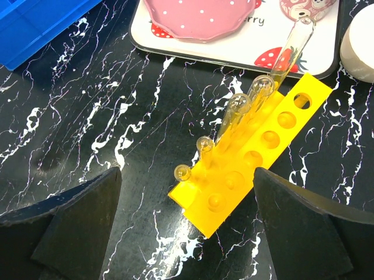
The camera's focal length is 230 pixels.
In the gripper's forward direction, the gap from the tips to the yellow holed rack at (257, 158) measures 2.9 inches.
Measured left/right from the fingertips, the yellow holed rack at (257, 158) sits 3.2 inches to the right.
